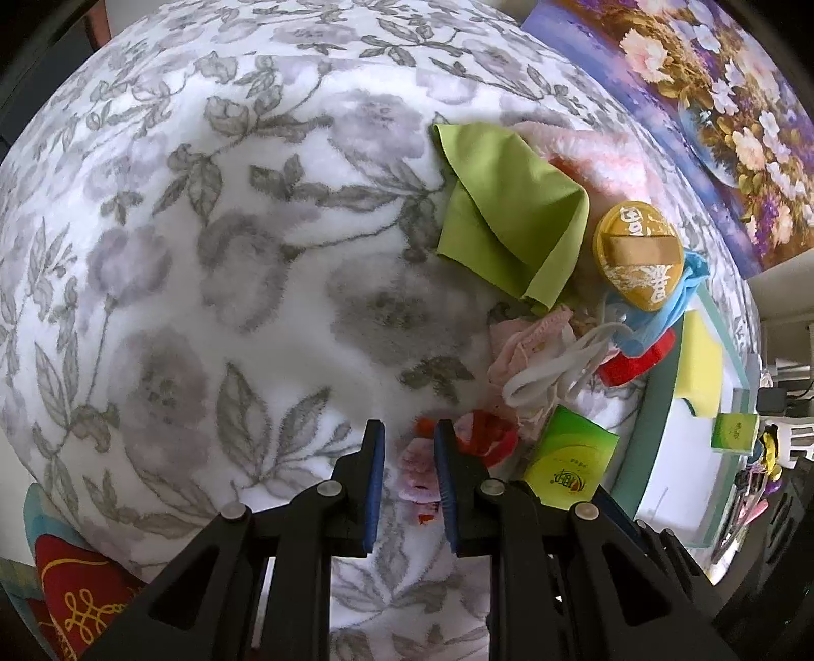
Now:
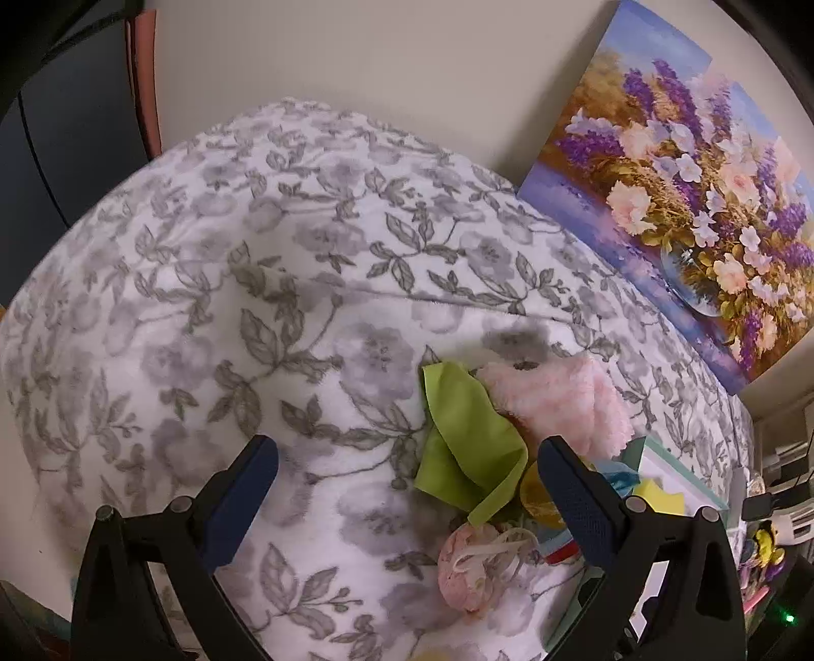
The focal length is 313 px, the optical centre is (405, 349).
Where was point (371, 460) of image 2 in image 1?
[374, 224]
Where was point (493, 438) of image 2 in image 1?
[538, 178]
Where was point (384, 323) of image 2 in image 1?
[383, 89]
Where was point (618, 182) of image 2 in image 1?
[633, 30]
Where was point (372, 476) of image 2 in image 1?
[375, 244]
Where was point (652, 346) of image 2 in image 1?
[674, 189]
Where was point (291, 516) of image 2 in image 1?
[258, 313]
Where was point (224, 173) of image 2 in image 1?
[190, 18]
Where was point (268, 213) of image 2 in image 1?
[241, 28]
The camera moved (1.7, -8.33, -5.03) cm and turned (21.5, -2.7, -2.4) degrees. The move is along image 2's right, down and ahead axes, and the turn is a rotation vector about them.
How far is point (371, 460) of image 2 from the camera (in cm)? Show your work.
In image 1: (374, 224)
Lens distortion: too large to triangulate
Estimated depth ≈ 21.0 cm
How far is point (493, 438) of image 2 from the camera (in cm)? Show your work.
In image 1: (538, 178)
Lens distortion: too large to triangulate
Estimated depth ≈ 18.7 cm
